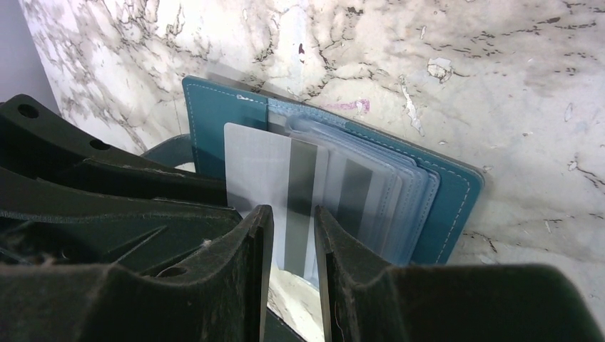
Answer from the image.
distance from camera to the spot at pixel (460, 298) ... 3.1 centimeters
distance from camera to the spot at pixel (396, 119) ... 12.1 centimeters
distance from camera to the spot at pixel (217, 229) ... 15.6 centimeters
distance from camera to the spot at pixel (355, 51) ... 12.1 centimeters
distance from camera to the spot at pixel (151, 142) ... 29.3 centimeters
distance from camera to the spot at pixel (474, 223) ... 11.5 centimeters
